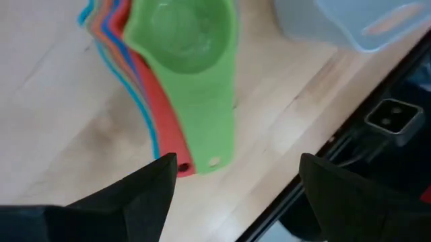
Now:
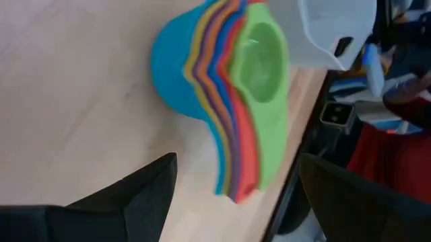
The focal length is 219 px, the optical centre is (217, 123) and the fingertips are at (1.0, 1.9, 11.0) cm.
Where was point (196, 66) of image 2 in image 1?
[92, 21]
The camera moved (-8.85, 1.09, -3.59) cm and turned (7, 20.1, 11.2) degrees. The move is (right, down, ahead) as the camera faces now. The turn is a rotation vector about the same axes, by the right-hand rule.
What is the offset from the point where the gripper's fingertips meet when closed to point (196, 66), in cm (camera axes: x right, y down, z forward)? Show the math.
In image 1: (92, 21)
Lens distortion: small
Corrected for the turn = (92, 21) rotated by (-7, -20.1, -11.2) degrees = (-54, 65)
Parallax in x = -54 - 196 = -250 px
Pixels from centre = -54 - 217 = -271 px
Depth = (focal length × move right - pixels from centre × move ahead) / parallax = (219 × (-8.85) - (-271) × (-3.59)) / (-250) = (-1938.15 - 972.89) / (-250) = -2911.04 / (-250) = 11.6 cm
Right of the camera = (x - centre x) × depth / focal length = (196 - 217) × 11.6 / 219 = -1.1 cm
Down from the camera = (y - centre y) × depth / focal length = (66 - 123) × 11.6 / 219 = -3.0 cm
Offset = (right, down, depth) - fingertips = (-1.1, -3.0, 11.6) - (1.0, 1.9, 11.0) = (-2.1, -4.9, 0.6) cm
Between the fingers? no
